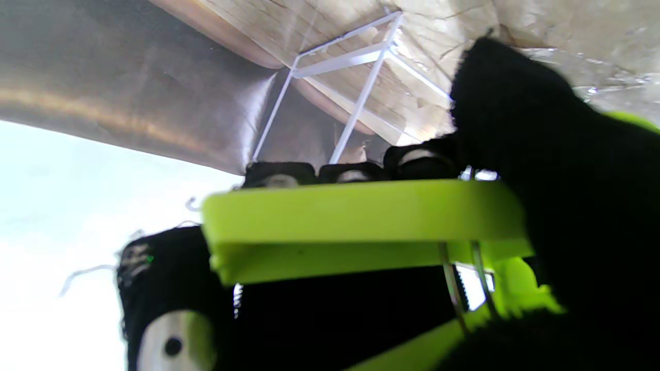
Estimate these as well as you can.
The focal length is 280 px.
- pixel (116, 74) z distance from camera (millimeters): 327
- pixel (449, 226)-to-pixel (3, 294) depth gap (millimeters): 237
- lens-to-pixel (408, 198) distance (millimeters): 66
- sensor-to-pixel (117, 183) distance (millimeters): 357
